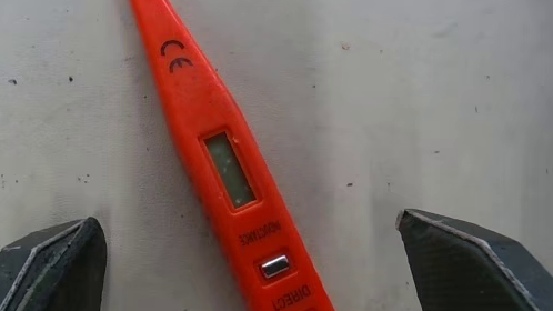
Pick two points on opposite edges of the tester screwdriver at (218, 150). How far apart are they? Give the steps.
Real size ≈ 1.6 cm
Endpoints: (185, 166), (253, 135)
Apparent size = √((253 − 185)² + (166 − 135)²) = 75 px
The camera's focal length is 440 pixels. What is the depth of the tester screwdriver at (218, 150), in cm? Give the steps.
Depth = focal length × real size ÷ apparent size = 440 × 1.6 ÷ 75 = 9.4 cm
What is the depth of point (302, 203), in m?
0.11
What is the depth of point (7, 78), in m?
0.10
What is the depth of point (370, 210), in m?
0.11
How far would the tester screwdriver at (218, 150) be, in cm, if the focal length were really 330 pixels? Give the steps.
Depth = focal length × real size ÷ apparent size = 330 × 1.6 ÷ 75 = 7.0 cm
